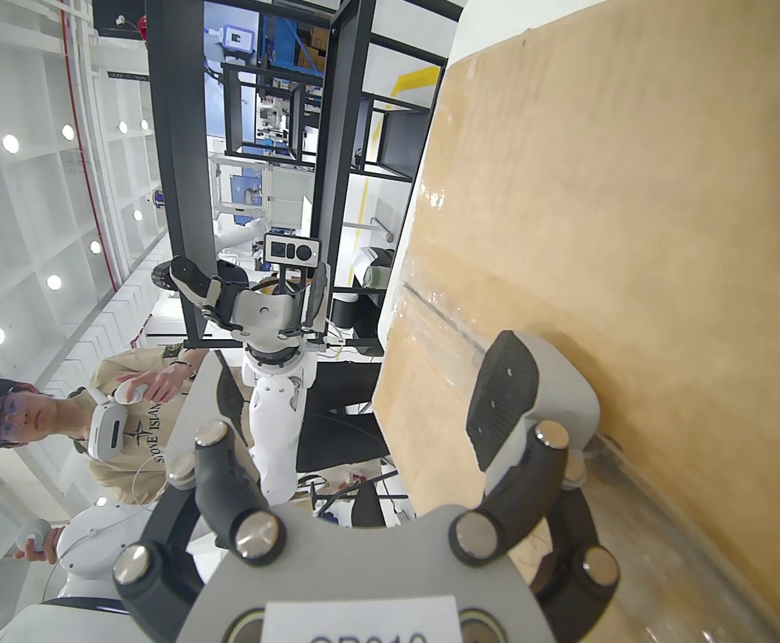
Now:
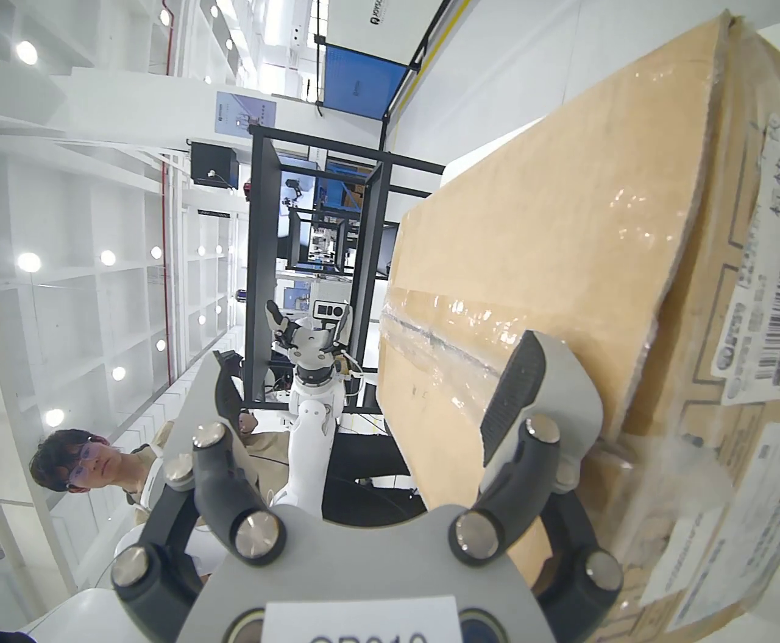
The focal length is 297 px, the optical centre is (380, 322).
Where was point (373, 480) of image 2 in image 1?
[347, 407]
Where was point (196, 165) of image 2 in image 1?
[100, 11]
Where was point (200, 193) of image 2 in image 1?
[109, 49]
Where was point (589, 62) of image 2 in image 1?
out of view
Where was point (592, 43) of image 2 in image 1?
out of view
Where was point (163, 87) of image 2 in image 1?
out of view
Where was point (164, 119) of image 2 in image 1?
out of view
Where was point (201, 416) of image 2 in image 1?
on the gripper
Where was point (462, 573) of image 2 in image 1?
on the gripper
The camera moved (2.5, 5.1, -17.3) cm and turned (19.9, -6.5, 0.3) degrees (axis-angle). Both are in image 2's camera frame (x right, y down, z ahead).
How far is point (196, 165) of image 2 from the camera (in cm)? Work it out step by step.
Match in image 1: (100, 11)
Lens distortion: too large to triangulate
Depth ≈ 318.0 cm
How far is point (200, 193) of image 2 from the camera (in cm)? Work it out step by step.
Match in image 1: (109, 49)
Lens distortion: too large to triangulate
Depth ≈ 413.5 cm
